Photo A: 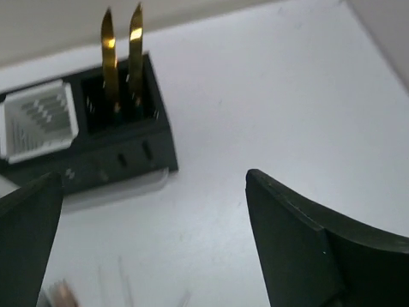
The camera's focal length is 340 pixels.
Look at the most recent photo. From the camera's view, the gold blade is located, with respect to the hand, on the left.
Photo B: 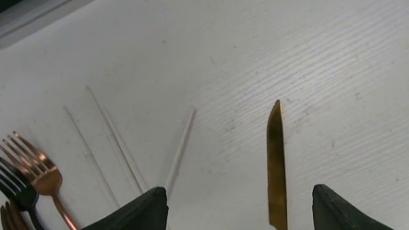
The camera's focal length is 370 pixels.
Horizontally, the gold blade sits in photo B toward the right.
